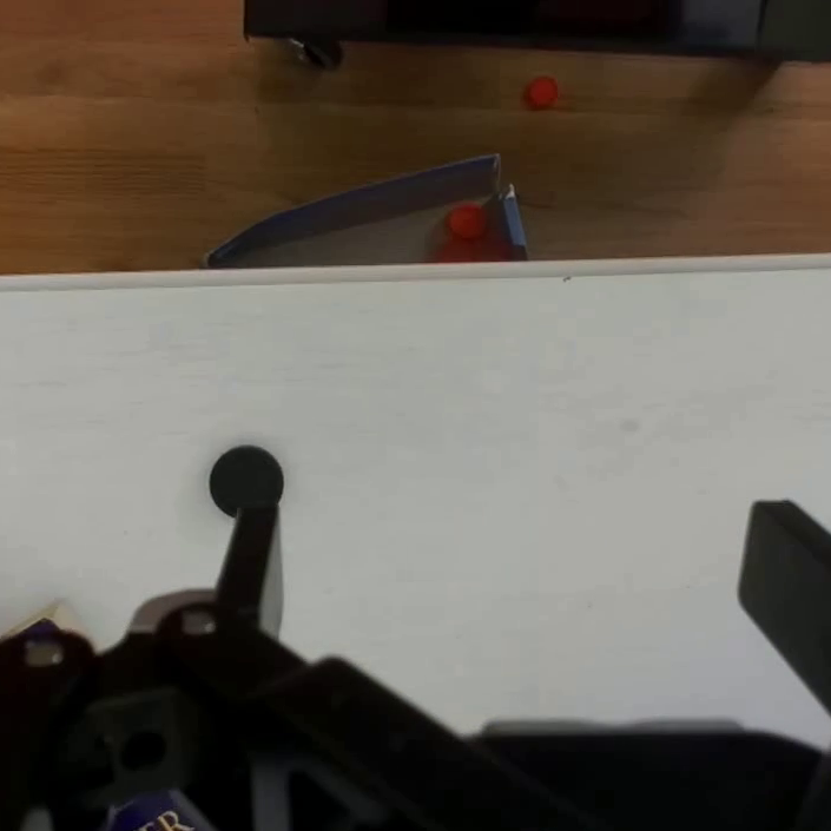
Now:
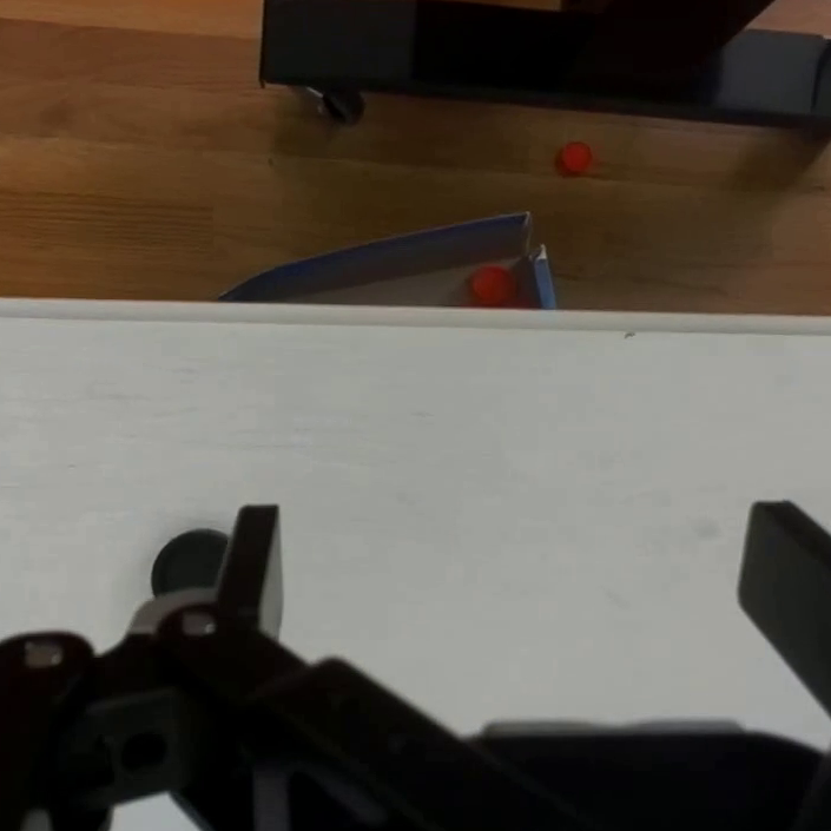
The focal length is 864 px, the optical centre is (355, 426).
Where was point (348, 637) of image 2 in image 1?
[359, 521]
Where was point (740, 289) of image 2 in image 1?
[698, 210]
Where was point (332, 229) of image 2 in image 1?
[318, 171]
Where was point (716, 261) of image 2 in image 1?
[675, 184]
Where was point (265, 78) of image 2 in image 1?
[249, 33]
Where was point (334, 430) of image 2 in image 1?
[341, 366]
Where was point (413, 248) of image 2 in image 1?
[394, 192]
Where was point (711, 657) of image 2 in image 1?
[634, 523]
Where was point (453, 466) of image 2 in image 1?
[433, 388]
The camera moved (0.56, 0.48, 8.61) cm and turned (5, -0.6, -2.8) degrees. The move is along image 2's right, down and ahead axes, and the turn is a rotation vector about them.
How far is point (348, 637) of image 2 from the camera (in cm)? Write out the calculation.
Same point in image 1: (359, 521)
Lens distortion: small
Without the rotation = (359, 521) rotated by (-5, 0.6, 2.8) degrees = (362, 599)
Shift in y = 599 − 637 = -38 px
Pixels from centre = 599 − 426 = 173 px
Depth = (focal length × move down − pixels from centre × move ahead) / shift = (864 × 0.48 − 173 × 8.61) / (-38) = (414.72 − 1489.53) / (-38) = -1074.81 / (-38) = 28.3 cm
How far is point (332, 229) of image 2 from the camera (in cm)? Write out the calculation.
Same point in image 1: (318, 171)
Lens distortion: small
Without the rotation = (318, 171) rotated by (-5, 0.6, 2.8) degrees = (338, 250)
Shift in y = 250 − 229 = 21 px
Pixels from centre = 250 − 426 = -176 px
Depth = (focal length × move down − pixels from centre × move ahead) / shift = (864 × 0.48 − (-176) × 8.61) / 21 = (414.72 − (-1515.36)) / 21 = 1930.08 / 21 = 91.9 cm
